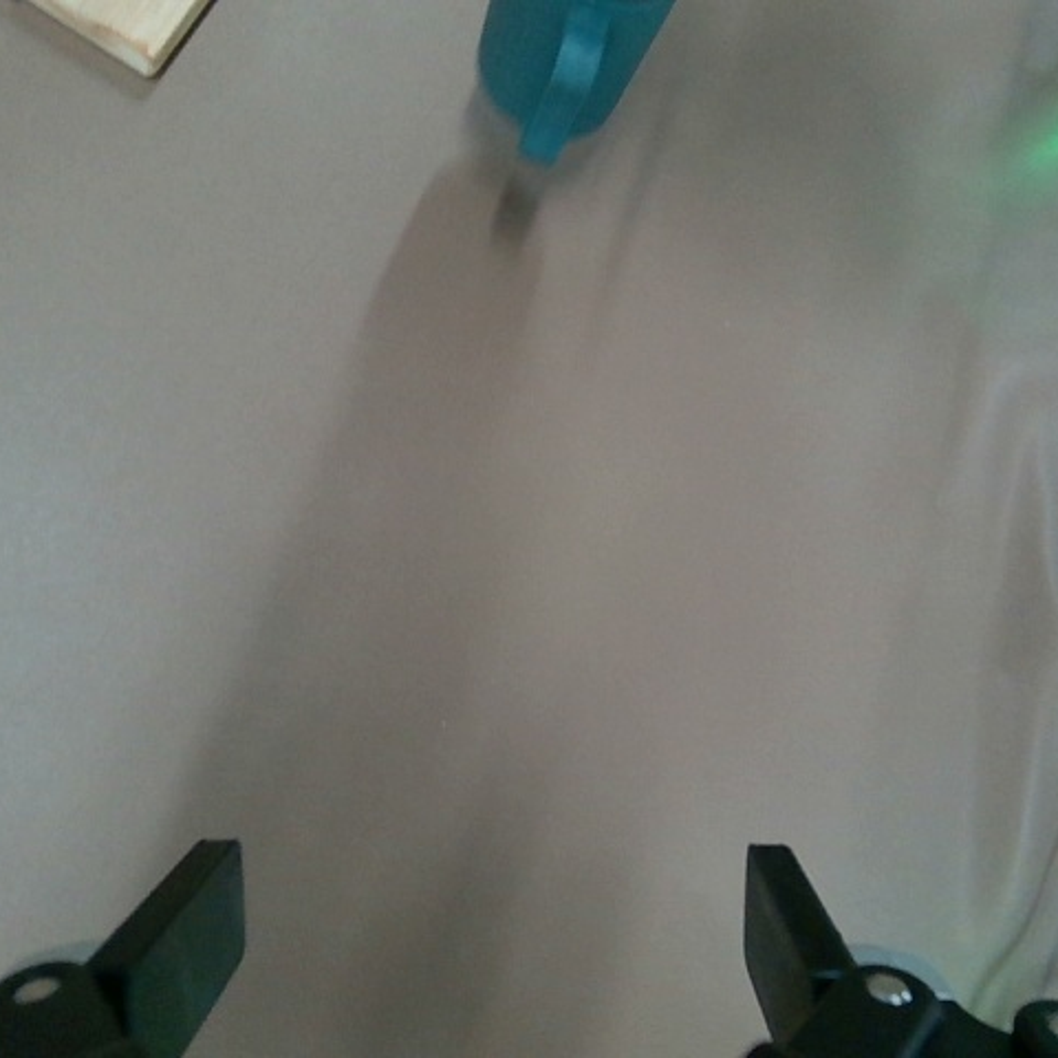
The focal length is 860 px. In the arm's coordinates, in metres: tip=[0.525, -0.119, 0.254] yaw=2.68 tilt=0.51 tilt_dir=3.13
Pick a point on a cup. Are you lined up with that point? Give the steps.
Cup: pixel (567, 56)
Going straight down, the gripper lands at: (275, 739)
Offset right in the picture ≈ 0.103 m
Offset up in the picture ≈ 0.306 m
Picture right, in the arm's axes = (cos(yaw), sin(yaw)) = (cos(2.68), sin(2.68)) = (-0.895, 0.445)
Picture up, in the arm's axes = (-sin(yaw), cos(yaw)) = (-0.445, -0.895)
Move = offset right × picture right + offset up × picture up = 0.103 × (-0.895, 0.445) + 0.306 × (-0.445, -0.895) = (-0.228, -0.228) m
Target = tip + move = (0.525, -0.119) + (-0.228, -0.228) = (0.297, -0.347) m
Distance to move = √((-0.228)² + (-0.228)²) = 0.322 m
Lined up (within 0.02 m)? 0.322 ≥ 0.02, so no
